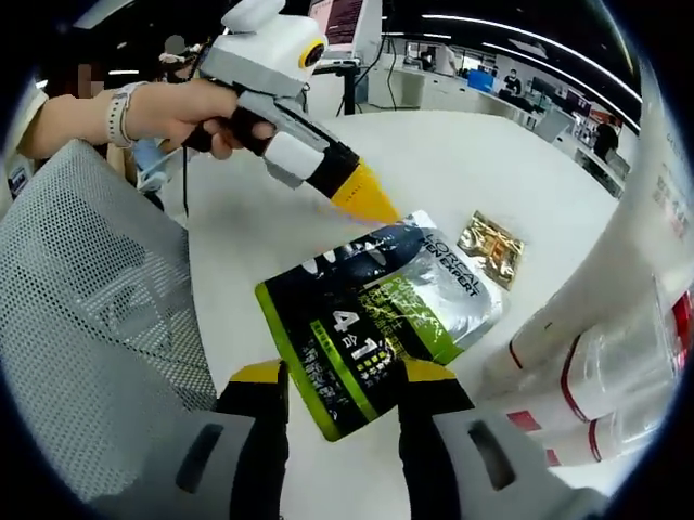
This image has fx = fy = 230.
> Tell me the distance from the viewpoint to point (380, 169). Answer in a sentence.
Point (380, 169) is at a depth of 26.7 cm.
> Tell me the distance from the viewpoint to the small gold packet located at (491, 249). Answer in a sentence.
The camera depth at the small gold packet located at (491, 249) is 17.8 cm.
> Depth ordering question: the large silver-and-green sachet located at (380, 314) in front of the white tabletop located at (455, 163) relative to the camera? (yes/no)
yes
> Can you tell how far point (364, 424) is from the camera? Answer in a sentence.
The depth of point (364, 424) is 10.2 cm.
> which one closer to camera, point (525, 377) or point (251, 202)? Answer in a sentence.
The nearer to the camera, of point (525, 377) and point (251, 202), is point (525, 377).
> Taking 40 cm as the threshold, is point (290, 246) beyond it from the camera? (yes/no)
no
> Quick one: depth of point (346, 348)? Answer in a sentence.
Relative to the camera, point (346, 348) sits at a depth of 12.9 cm.
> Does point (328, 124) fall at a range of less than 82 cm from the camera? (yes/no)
yes
